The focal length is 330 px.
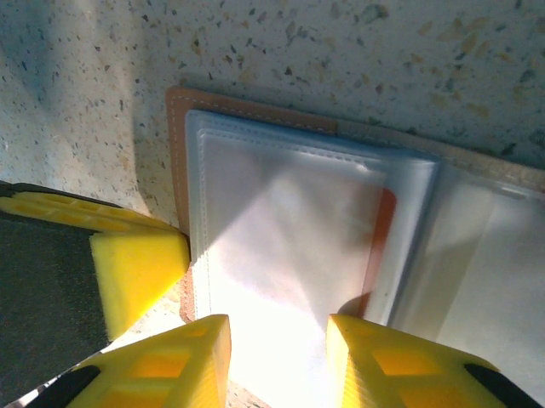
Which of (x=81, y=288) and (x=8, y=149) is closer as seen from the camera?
(x=81, y=288)

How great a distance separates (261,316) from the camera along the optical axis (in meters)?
0.118

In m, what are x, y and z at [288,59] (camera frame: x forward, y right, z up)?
(0.086, 0.004, 0.038)

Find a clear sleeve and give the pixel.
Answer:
[289, 221]

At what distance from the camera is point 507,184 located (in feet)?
0.226

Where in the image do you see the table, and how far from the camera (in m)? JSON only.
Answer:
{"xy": [383, 51], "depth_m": 0.073}

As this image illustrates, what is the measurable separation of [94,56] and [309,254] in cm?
11.2

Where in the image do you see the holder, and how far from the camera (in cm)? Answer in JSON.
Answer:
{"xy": [246, 106], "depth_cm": 9.7}

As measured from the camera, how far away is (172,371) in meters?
0.069

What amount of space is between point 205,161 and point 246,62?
33 millimetres

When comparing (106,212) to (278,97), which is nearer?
(278,97)

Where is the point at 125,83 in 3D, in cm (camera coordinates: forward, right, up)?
(12.3, -5.5, 4.6)

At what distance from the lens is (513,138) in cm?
6.6

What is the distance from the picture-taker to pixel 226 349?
8.8 centimetres

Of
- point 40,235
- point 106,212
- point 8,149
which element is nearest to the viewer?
point 40,235

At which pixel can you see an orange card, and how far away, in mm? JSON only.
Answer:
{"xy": [384, 216], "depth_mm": 81}

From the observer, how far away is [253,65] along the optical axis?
0.092m

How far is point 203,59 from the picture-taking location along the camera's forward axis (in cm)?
10.0

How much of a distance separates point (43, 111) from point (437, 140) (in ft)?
0.590

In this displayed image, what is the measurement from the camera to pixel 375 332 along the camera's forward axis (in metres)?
0.077

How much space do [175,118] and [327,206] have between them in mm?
63
